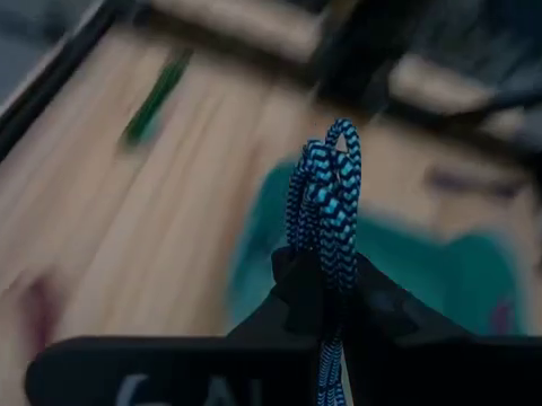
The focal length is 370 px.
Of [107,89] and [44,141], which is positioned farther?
[107,89]

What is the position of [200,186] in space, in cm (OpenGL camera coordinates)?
(-8.4, 2.0, -45.2)

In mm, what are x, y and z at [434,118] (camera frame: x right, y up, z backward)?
(264, 136, -572)

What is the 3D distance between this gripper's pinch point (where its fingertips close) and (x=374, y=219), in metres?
0.30

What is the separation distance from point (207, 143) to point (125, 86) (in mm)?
137

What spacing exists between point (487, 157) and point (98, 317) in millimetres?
624

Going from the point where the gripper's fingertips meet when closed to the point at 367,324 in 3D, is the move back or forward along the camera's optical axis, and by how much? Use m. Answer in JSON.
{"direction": "back", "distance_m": 0.037}

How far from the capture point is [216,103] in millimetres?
527

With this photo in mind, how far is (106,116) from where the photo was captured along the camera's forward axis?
47.4 cm

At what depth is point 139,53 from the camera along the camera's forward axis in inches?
21.34

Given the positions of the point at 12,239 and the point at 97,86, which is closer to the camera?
the point at 12,239

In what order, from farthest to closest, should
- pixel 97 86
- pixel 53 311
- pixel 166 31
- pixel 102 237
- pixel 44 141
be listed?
pixel 166 31, pixel 97 86, pixel 44 141, pixel 102 237, pixel 53 311

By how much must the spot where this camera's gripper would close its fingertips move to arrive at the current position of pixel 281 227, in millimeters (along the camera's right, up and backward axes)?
(-5, -9, -330)

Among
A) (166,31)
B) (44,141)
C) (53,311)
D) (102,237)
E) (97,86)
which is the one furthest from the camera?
(166,31)

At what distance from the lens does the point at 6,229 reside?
1.242ft

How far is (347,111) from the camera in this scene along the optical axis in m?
0.58

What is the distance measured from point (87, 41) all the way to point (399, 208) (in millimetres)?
486

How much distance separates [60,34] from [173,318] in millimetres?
394

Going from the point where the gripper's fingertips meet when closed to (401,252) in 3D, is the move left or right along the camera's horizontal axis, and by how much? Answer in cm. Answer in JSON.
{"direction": "right", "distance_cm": 13.7}

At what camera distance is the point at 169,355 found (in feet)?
0.11

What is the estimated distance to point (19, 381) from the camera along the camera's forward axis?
318 millimetres

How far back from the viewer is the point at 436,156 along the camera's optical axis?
0.58 meters

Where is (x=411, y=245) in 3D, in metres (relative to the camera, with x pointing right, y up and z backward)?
(0.162, -0.049, -0.409)

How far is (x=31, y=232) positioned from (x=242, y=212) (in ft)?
0.71

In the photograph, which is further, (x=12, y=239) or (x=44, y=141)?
(x=44, y=141)

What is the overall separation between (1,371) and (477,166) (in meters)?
0.66

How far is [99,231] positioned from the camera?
39.7 centimetres
